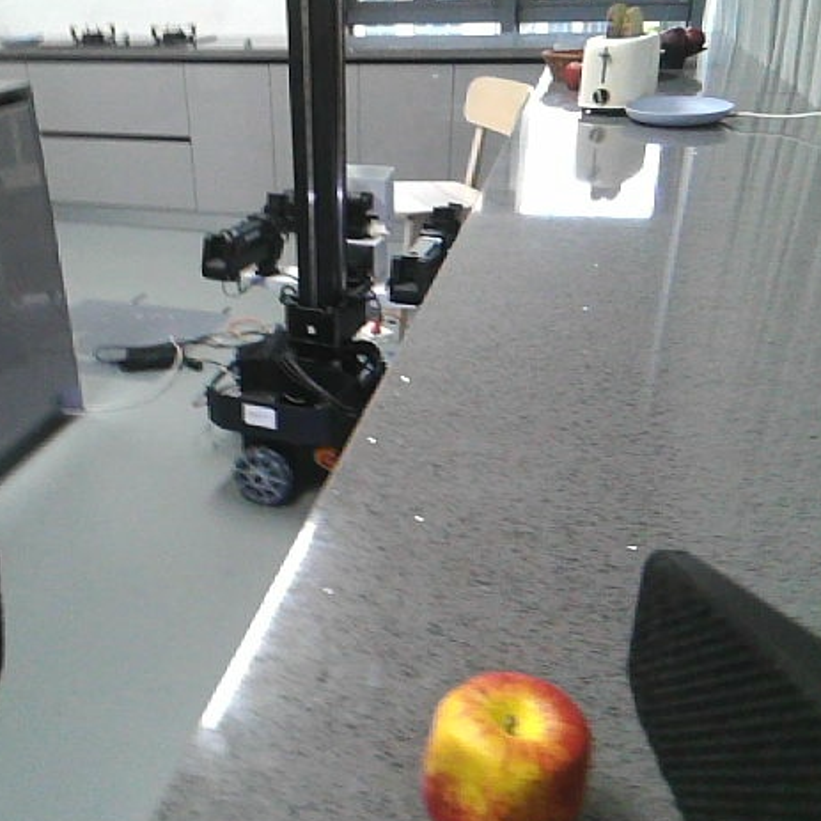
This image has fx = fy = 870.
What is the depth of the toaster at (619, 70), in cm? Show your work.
Real span ≈ 17.0 cm
Opposite edges: (619, 38), (619, 112)
Span in the image = 112 − 38 = 74 px
Depth = focal length × real span / span in the image = 870 × 17.0 / 74 = 199.9 cm
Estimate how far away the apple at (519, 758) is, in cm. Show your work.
Real span ≈ 6.8 cm
Opposite edges: (424, 758), (589, 758)
Span in the image = 589 − 424 = 165 px
Depth = focal length × real span / span in the image = 870 × 6.8 / 165 = 35.9 cm
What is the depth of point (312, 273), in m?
2.228
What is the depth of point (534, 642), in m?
0.504
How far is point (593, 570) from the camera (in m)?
0.562
